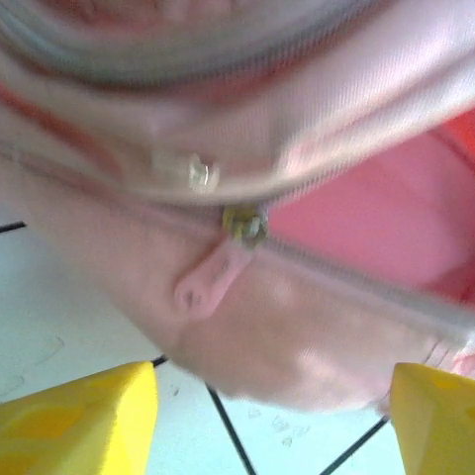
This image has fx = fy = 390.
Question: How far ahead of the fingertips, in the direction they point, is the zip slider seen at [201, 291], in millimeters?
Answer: 35 millimeters

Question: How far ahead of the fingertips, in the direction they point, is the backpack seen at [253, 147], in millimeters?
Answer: 30 millimeters

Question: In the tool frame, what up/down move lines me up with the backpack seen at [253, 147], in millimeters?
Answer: 49 millimeters up

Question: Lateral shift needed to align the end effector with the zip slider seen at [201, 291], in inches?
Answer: 0.9 inches to the left

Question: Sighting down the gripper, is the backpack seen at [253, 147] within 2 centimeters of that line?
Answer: No

